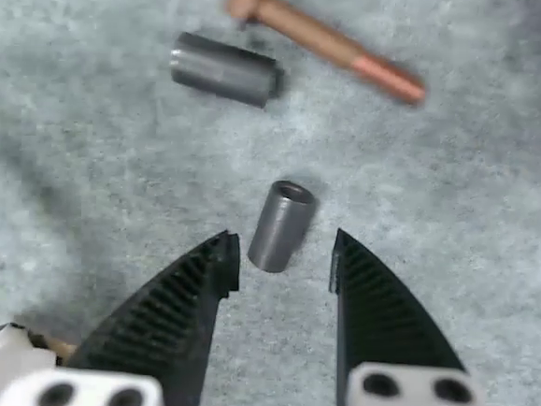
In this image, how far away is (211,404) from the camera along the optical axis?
0.747ft

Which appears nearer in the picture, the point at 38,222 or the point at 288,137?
the point at 288,137

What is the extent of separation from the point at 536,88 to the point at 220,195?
4.80 inches

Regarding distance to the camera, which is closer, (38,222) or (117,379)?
(117,379)

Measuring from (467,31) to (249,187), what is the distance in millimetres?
95

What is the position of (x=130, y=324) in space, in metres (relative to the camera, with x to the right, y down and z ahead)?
(-0.031, 0.027, 0.094)

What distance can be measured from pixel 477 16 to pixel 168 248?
147 millimetres

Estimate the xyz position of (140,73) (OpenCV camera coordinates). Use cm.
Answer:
(-4.7, -4.7, 15.4)

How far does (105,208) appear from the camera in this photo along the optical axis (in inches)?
7.07

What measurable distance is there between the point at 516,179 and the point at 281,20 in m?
0.106

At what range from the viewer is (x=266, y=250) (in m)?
0.167

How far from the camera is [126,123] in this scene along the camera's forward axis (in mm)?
163

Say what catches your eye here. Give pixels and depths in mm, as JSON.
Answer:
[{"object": "grey sleeve", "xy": [281, 226], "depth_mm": 163}, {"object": "copper bolt", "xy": [322, 36], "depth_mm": 137}]

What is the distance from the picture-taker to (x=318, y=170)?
166 millimetres

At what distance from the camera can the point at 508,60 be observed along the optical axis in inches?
5.63

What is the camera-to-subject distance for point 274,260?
16.9cm

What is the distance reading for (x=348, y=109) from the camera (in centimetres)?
15.5

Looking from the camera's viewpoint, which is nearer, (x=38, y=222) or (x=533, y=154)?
(x=533, y=154)
